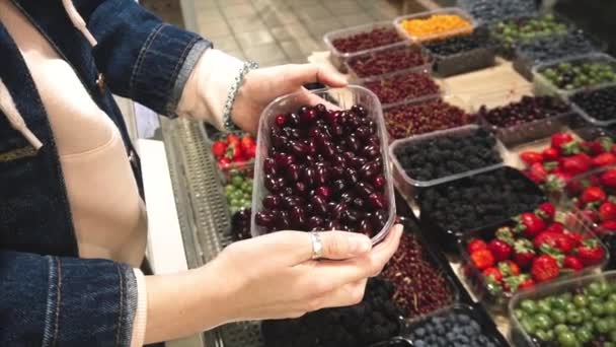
Prompt: Figure out the length of the beaded bracelet at (234, 94).
Response: 63 mm

Prompt: How far is it from the clear plastic container at (330, 101) over to the beaded bracelet at (234, 94)?
Response: 113 mm

Prompt: The clear plastic container at (330, 101) width?
Response: 122 mm

Prompt: At what distance from the camera does the beaded bracelet at (234, 94) appear?
Response: 686 mm

Prompt: please estimate depth for the clear plastic container at (330, 101)
Response: 756 mm

